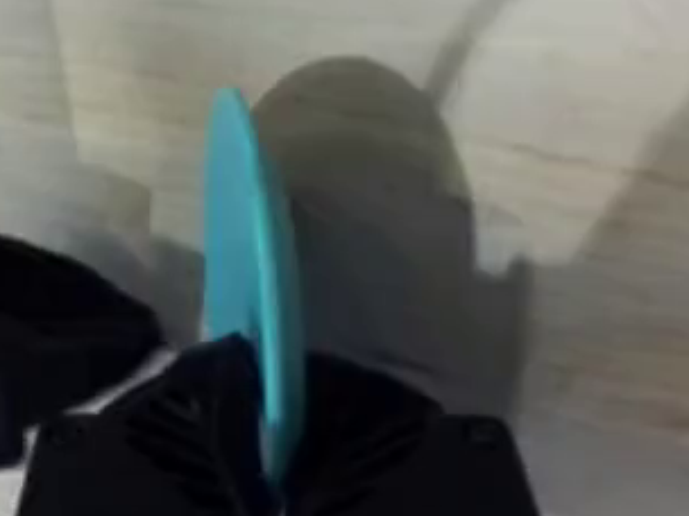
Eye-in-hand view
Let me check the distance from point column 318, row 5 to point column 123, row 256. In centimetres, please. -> 10.5 centimetres
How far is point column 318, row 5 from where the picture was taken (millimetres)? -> 225 millimetres
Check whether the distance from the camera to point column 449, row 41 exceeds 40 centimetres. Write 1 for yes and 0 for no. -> 0
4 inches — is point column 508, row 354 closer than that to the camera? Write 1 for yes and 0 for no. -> 0
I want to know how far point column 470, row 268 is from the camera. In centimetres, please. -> 22.6 centimetres
